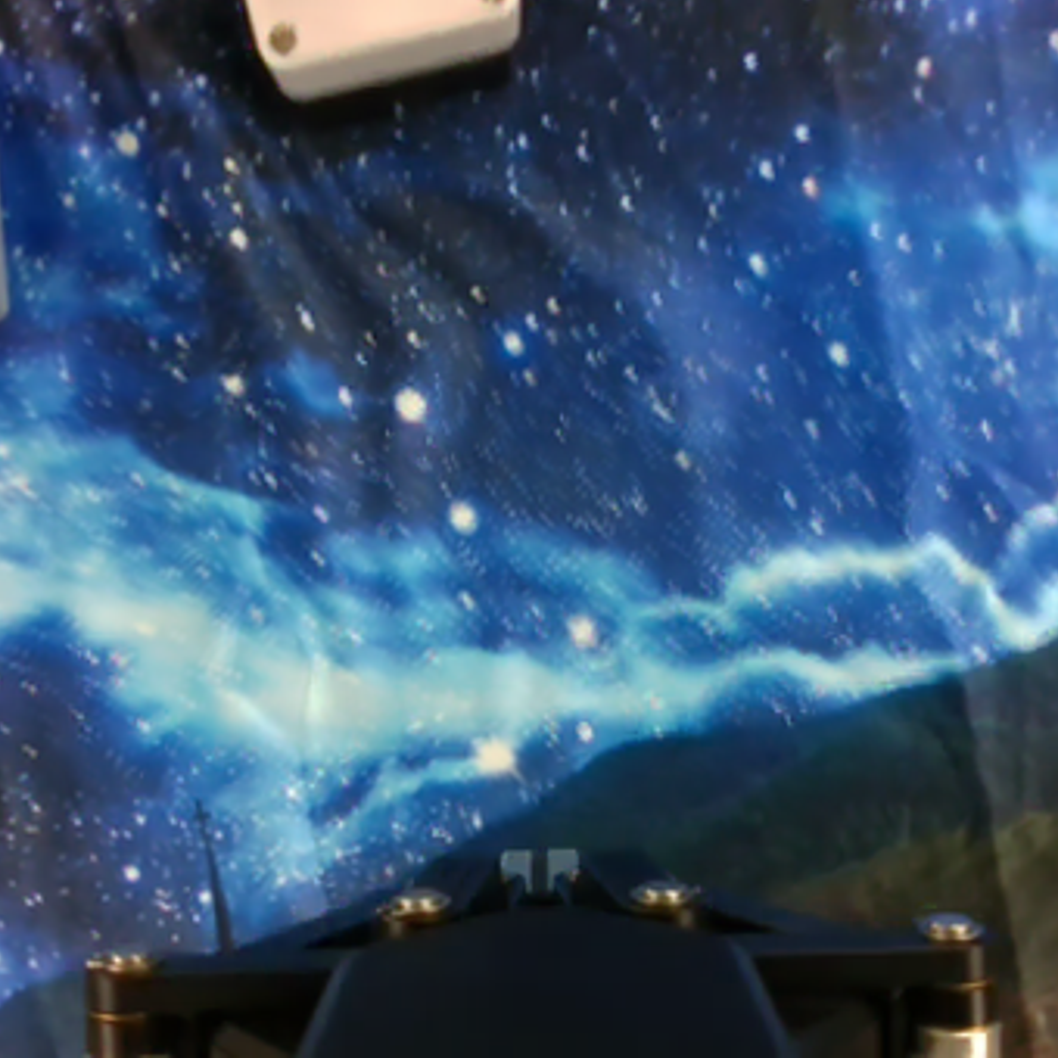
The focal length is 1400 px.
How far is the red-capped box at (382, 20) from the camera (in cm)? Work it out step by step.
Real span ≈ 7.2 cm
Endpoints: (250, 20), (521, 20)
Span in pixels = 521 - 250 = 271 px
Distance = focal length * real span / span in pixels = 1400 * 7.2 / 271 = 37.2 cm
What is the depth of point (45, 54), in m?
0.436
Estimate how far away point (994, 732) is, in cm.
44.7
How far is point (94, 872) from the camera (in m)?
0.440
